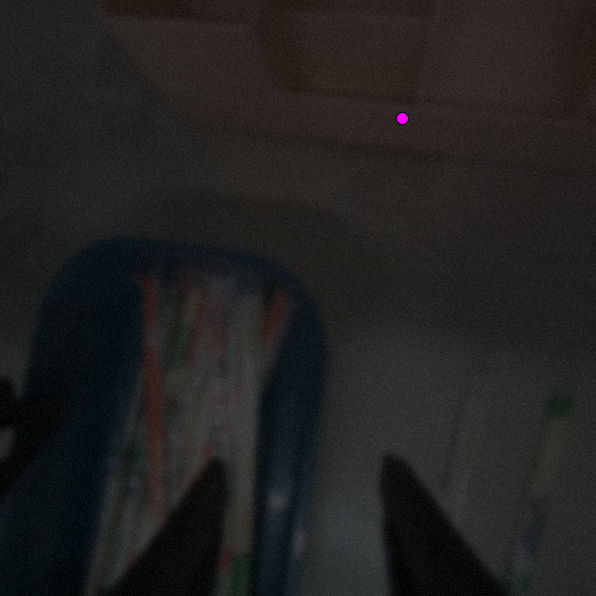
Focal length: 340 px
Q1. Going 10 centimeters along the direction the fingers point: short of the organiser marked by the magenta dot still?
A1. yes

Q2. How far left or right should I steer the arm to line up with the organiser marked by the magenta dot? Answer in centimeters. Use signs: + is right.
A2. 5.4

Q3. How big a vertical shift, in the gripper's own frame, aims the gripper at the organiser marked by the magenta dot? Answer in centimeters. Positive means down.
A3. -8.7

